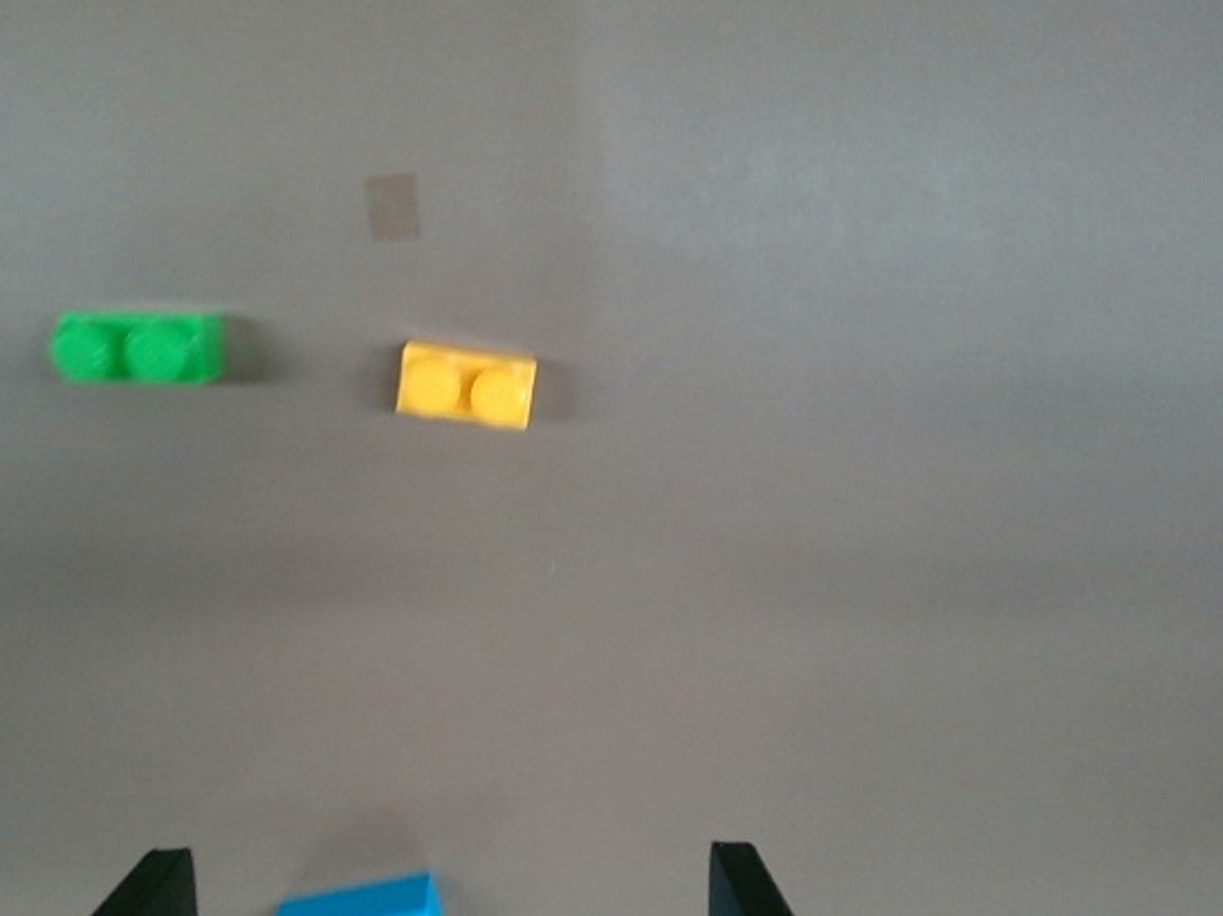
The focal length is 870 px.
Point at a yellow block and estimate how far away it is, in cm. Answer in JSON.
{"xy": [447, 382], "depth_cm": 39.7}
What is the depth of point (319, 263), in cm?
42.5
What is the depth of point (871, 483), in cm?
47.2
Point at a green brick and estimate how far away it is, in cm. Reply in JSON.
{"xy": [153, 349], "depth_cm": 38.4}
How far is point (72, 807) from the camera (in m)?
0.51
